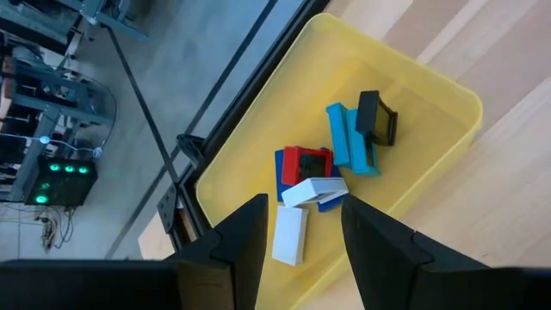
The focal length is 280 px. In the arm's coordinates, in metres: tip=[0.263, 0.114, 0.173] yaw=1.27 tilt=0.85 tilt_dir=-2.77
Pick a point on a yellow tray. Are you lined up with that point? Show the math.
Yellow tray: at (337, 64)
Spot straight below the gripper: (408, 223)
Offset right in the image ≈ -0.053 m
Offset up in the image ≈ 0.186 m
Image right, in the arm's axes = (cos(yaw), sin(yaw)) = (cos(1.27), sin(1.27)) = (0.296, 0.955)
Image up, in the arm's axes = (-sin(yaw), cos(yaw)) = (-0.955, 0.296)
Move = offset right * image right + offset up * image up = -0.053 * (0.296, 0.955) + 0.186 * (-0.955, 0.296) = (-0.193, 0.004) m
Goal = tip + move = (0.263, 0.114) + (-0.193, 0.004) = (0.070, 0.118) m
Length of the move = sqrt((-0.193)^2 + 0.004^2) = 0.193 m
Lined up (within 0.02 m)? 0.193 >= 0.02, so no
